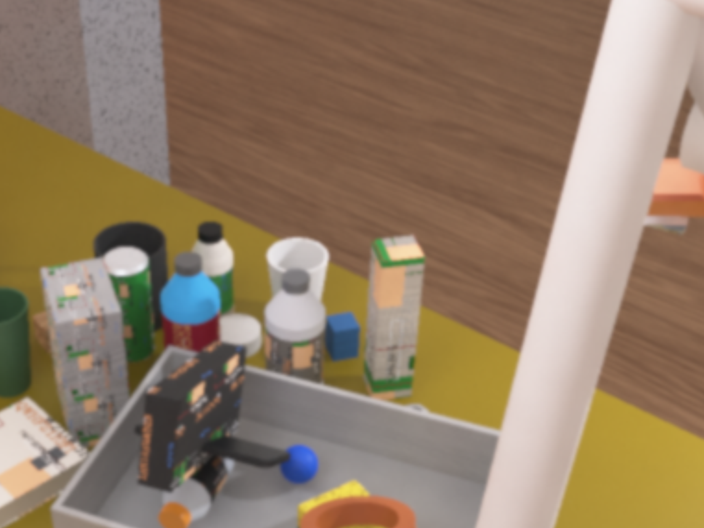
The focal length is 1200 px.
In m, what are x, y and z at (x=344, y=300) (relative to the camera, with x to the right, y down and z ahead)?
(-0.010, 0.045, 1.503)

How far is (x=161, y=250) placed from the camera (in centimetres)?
138.7

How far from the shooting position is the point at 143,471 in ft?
3.560

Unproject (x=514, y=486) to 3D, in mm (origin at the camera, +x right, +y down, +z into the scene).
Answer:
(101, 140, 765)

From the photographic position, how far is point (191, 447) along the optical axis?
1.114 metres

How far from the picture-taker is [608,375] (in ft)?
7.967

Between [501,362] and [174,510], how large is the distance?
0.454 m

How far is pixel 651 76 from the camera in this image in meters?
0.644

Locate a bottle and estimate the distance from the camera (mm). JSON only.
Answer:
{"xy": [189, 305], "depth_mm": 1290}

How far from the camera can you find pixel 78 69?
225.5 centimetres

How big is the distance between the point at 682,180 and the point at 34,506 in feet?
2.359

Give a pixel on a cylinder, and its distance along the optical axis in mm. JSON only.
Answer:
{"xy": [241, 331], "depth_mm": 1409}

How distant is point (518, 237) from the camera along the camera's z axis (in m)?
2.816

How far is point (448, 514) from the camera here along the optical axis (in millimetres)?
1214
